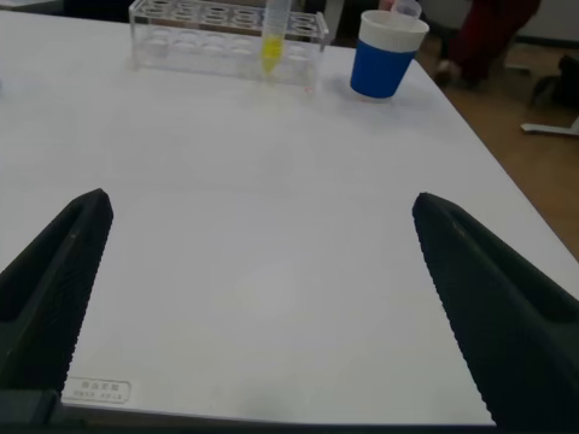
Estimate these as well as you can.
Q1. Before I do anything, I need to know how wide the cup near (390, 42) is. [cm] Answer in a sentence.
A1. The cup near (390, 42) measures 6cm across.

Q2. Camera distance of the cup near (390, 42)? [cm] Answer in a sentence.
A2. Along the camera's viewing axis, the cup near (390, 42) is 44cm out.

